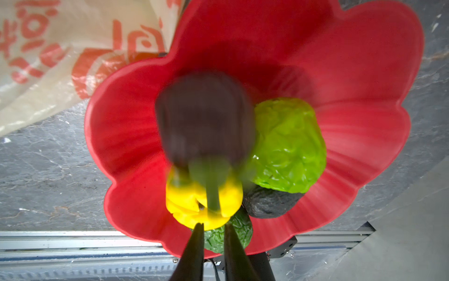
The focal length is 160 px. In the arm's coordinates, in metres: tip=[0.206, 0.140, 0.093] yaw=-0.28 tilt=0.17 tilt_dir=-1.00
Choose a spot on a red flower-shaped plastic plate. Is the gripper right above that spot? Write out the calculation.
Red flower-shaped plastic plate: at (301, 49)
Where the gripper would land: (208, 198)
Gap right in the image: about 0.067 m
Gap up in the image: about 0.084 m
Image right, in the arm's axes = (cos(yaw), sin(yaw)) = (cos(-0.28), sin(-0.28)) = (0.961, -0.276)
Image up, in the arm's axes = (-sin(yaw), cos(yaw)) = (0.276, 0.961)
Move = gap right * image right + gap up * image up = 0.067 * (0.961, -0.276) + 0.084 * (0.276, 0.961) = (0.088, 0.062) m
Target = tip + move = (0.206, 0.140) + (0.088, 0.062) = (0.294, 0.202) m
Distance to move = sqrt(0.088^2 + 0.062^2) = 0.108 m
Lined up (within 0.02 m)? 0.108 >= 0.02, so no
